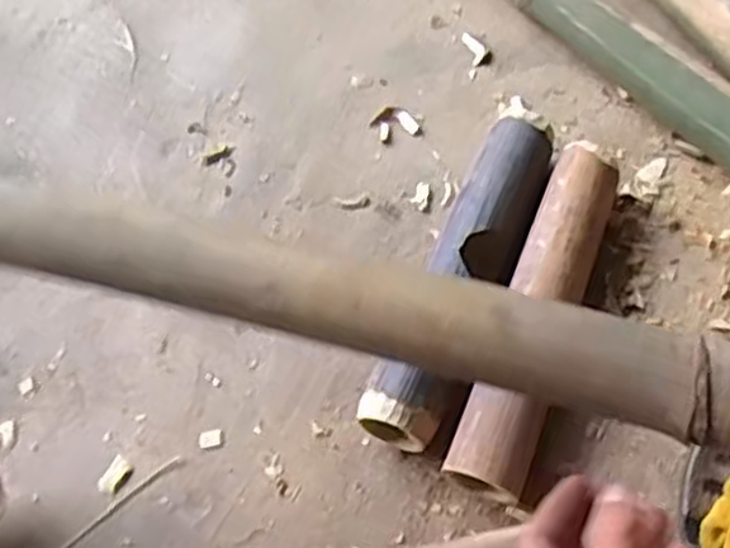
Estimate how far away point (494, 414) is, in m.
0.607
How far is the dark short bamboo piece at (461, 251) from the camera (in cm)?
65.5
